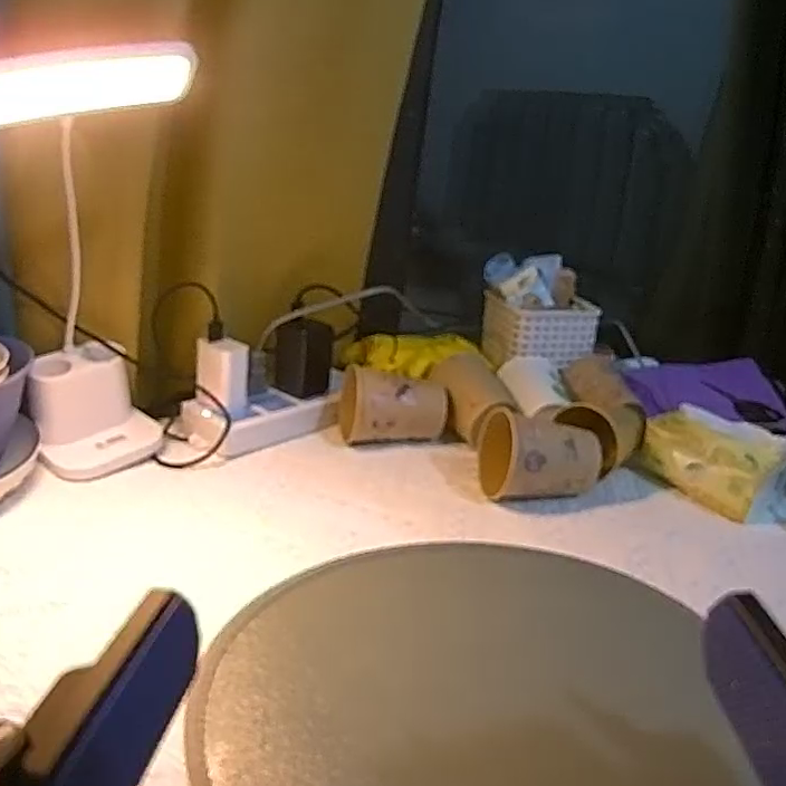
Input: Is the white basket located at <558, 337> or is the desk lamp located at <93, 433> the farther one from the camera?
A: the white basket
B: the desk lamp
Output: A
Input: Please tell me the depth of the brown paper cup located at <527, 453> as seen from the camera.
A: 718mm
B: 505mm
C: 250mm
D: 356mm
Output: B
Input: The brown paper cup located at <527, 453> less wide than 40mm?
A: Yes
B: No
Output: B
Input: The brown paper cup located at <527, 453> — real length?
A: 22mm
B: 98mm
C: 46mm
Output: B
